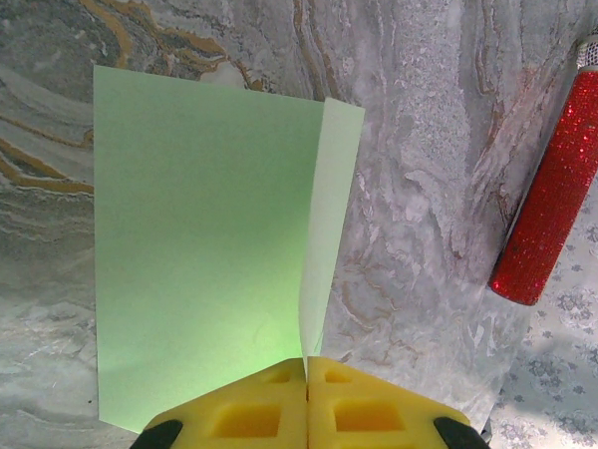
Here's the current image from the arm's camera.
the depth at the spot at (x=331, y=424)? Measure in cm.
The depth is 6.1 cm.
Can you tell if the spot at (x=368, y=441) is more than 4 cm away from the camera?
yes
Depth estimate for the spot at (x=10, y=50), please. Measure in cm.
It's roughly 7.6 cm from the lens.
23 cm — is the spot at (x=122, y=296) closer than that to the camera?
yes
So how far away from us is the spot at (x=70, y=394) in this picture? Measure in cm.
The spot at (x=70, y=394) sits about 10.7 cm away.
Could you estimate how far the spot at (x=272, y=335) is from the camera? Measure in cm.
I'd say 13.8 cm.
